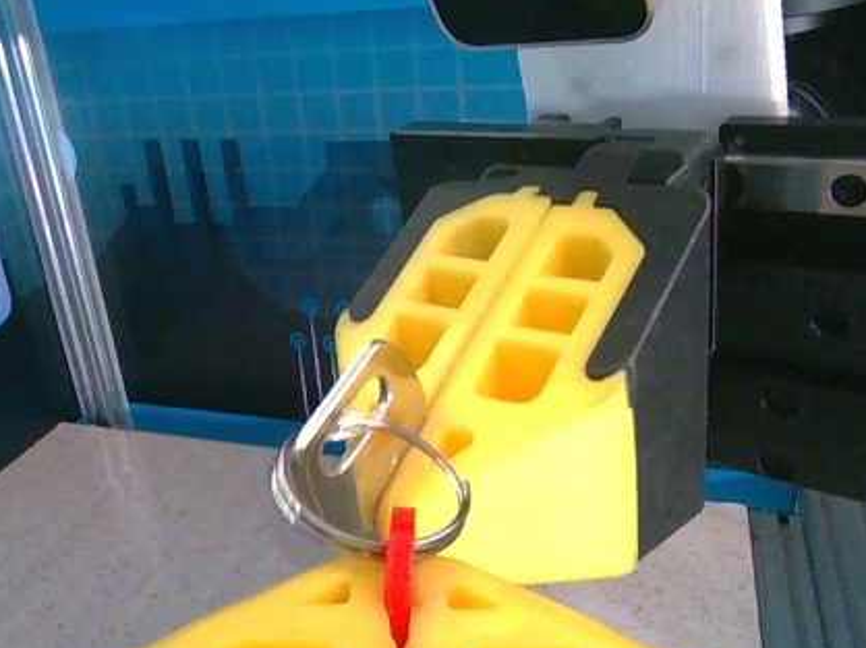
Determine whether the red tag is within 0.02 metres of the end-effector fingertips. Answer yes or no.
Yes
